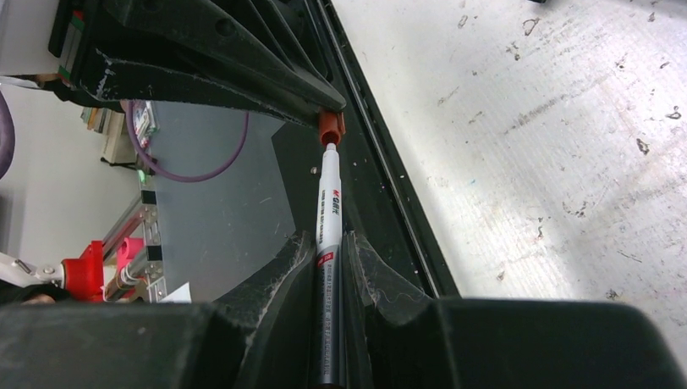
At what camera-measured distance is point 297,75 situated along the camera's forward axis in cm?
19.2

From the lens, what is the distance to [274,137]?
49.0 centimetres

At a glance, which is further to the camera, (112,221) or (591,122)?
(112,221)

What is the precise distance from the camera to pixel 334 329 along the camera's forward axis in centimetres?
10.2

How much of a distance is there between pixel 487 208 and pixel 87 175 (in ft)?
8.58

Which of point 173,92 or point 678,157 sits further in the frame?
point 678,157

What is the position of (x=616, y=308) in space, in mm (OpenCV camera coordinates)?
(24, 10, 33)

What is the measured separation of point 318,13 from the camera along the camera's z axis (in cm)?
45.3

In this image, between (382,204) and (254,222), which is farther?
(254,222)

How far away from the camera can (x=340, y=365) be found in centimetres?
9.4

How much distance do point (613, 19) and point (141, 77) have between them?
0.29 m

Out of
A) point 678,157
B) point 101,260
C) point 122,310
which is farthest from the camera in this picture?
point 101,260

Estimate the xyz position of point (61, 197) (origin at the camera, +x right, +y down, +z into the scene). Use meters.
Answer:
(-1.664, 0.015, 2.107)

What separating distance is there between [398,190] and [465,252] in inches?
3.48

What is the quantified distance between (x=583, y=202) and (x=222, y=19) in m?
0.25

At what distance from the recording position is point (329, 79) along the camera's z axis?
0.43 meters

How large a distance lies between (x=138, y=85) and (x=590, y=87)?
28.0 centimetres

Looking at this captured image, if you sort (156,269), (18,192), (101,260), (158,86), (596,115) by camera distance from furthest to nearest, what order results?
(18,192) > (101,260) > (156,269) > (596,115) > (158,86)

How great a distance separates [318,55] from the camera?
17.27 inches

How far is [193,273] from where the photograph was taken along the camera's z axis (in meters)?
0.61

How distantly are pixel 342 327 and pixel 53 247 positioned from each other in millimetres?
2467

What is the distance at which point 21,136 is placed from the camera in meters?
2.11

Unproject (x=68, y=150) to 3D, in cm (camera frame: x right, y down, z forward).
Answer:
(-173.5, -27.7, 225.2)
